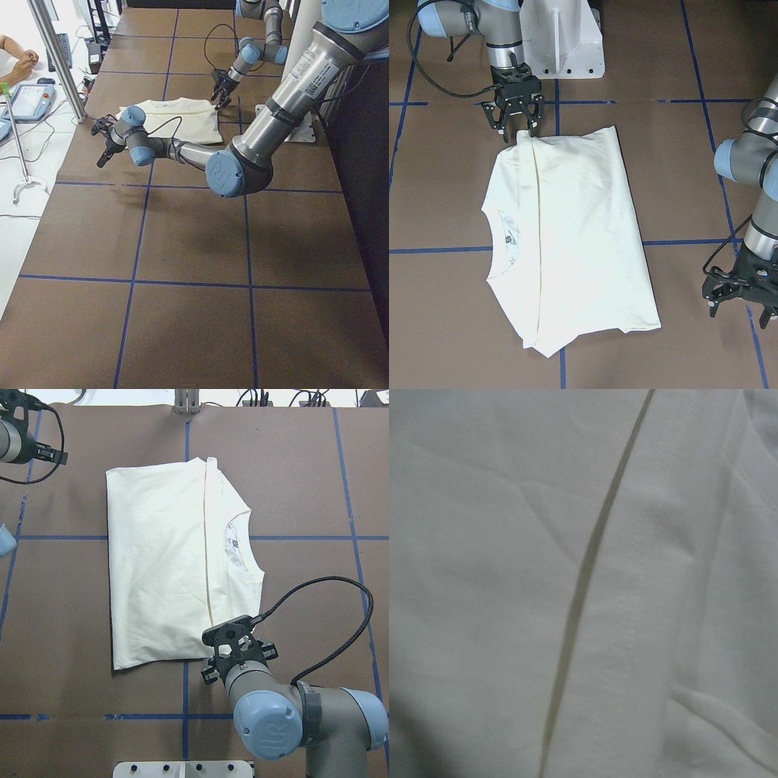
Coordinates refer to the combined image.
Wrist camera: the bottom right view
Prompt: which of the shirt at (x=445, y=529) and point (x=506, y=738) does the camera see from farther away
Response: shirt at (x=445, y=529)

Prompt: Is point (x=571, y=753) at a shallower depth than point (x=643, y=601)? (yes/no)
Response: Yes

Prompt: Report the depth value at point (x=459, y=462). (in centimeters) Leave out the unit.
Response: 22.8

Prompt: How far does point (x=579, y=480) lie from the point of view of this shot (centimeters)? Leave out the unit.
Response: 23.4

Prompt: please estimate depth for point (x=426, y=585)
(in centimeters) Leave out the unit.
Response: 20.1

Prompt: Judging from the image, how far is point (x=712, y=392) from the shirt at (x=445, y=529) (centimeters)? Leave out the unit.
Response: 15.4

